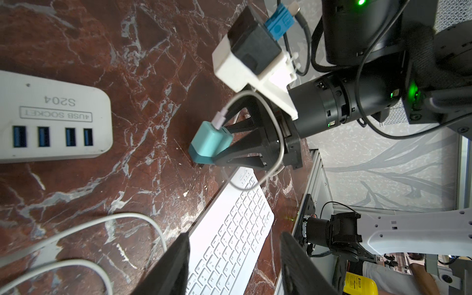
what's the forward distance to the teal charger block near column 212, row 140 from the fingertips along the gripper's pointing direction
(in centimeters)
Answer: 11.6 centimetres
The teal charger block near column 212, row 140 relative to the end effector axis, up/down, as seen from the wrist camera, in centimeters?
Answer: up by 0.5 centimetres
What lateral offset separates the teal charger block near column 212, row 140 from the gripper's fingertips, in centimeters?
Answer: left by 2.7 centimetres
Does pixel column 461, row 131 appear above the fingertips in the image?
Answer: yes
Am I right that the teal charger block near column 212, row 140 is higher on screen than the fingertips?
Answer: yes
